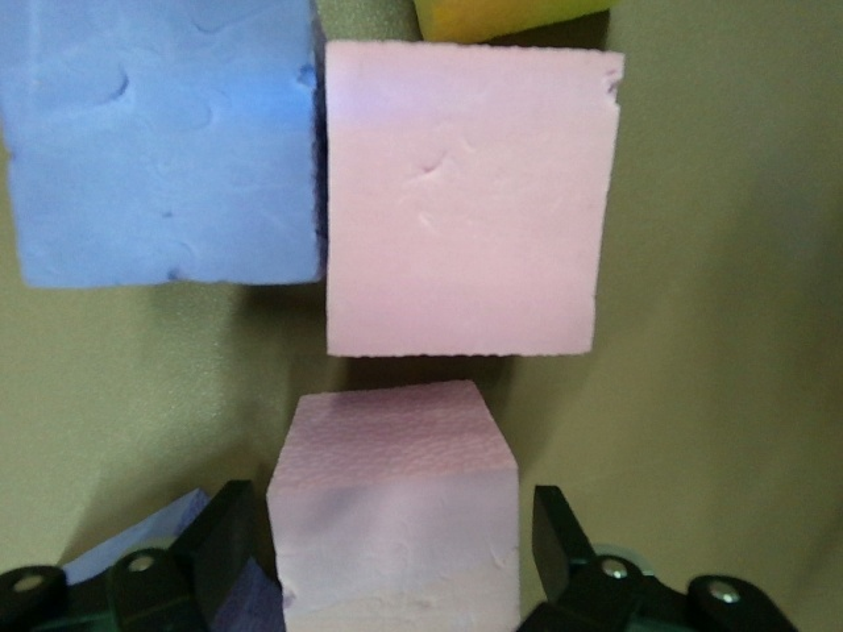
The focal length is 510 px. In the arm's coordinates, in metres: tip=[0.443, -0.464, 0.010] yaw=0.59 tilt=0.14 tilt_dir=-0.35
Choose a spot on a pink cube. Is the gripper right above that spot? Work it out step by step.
Pink cube: at (395, 527)
Spot straight below the gripper: (393, 514)
Error right in the image ≈ 0.000 m
Error up in the image ≈ 0.022 m (measured in the arm's xy plane; from this camera angle, the point appears below the landing spot)
Image right, in the arm's axes = (cos(yaw), sin(yaw)) = (cos(0.59), sin(0.59)) = (0.831, 0.556)
Image up, in the arm's axes = (-sin(yaw), cos(yaw)) = (-0.556, 0.831)
Move = error right × image right + error up × image up = 0.000 × (0.831, 0.556) + 0.022 × (-0.556, 0.831) = (-0.012, 0.018) m
Goal = tip + move = (0.443, -0.464) + (-0.012, 0.018) = (0.431, -0.446) m
Length of the move = √((-0.012)² + 0.018²) = 0.022 m
Lined up (within 0.02 m)? 0.022 ≥ 0.02, so no
